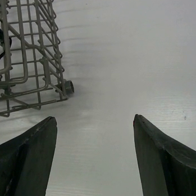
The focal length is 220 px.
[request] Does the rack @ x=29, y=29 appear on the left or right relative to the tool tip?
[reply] left
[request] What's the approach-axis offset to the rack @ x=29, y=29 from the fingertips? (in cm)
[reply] 31.1 centimeters
